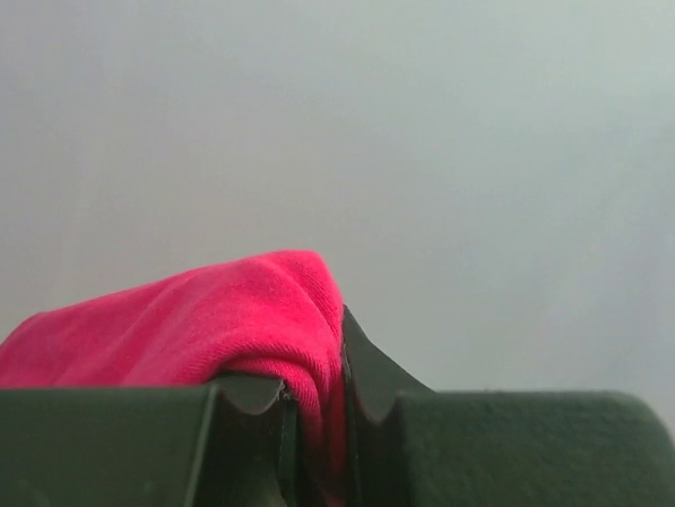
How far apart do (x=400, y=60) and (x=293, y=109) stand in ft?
0.436

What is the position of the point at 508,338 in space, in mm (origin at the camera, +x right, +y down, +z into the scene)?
(338, 169, 884)

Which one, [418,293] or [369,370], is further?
[418,293]

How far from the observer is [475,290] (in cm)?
75.4

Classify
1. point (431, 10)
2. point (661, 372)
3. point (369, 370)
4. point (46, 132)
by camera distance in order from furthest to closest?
point (661, 372) → point (431, 10) → point (46, 132) → point (369, 370)

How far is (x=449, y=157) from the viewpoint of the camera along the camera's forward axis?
58.1cm

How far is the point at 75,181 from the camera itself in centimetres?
39.8

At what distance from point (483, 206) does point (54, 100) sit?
1.773 feet

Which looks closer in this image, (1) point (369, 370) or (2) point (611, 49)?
(1) point (369, 370)

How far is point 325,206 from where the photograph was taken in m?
0.535

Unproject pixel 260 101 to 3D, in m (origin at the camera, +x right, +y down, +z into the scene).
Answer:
(-0.076, -0.151, 0.438)

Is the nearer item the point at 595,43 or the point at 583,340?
the point at 595,43

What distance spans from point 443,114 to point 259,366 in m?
0.517

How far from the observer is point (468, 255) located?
69.9 centimetres

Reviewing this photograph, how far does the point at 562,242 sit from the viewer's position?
79.1cm

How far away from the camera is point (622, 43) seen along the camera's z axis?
612mm

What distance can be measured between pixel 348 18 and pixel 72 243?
351 mm

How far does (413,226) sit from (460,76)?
0.650 ft

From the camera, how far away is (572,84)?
610 mm

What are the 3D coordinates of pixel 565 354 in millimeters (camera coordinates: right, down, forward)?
(436, 193, 852)

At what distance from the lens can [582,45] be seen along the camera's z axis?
22.97 inches

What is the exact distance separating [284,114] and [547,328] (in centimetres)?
69.9

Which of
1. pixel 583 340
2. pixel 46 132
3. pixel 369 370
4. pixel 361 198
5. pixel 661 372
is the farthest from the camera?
pixel 583 340
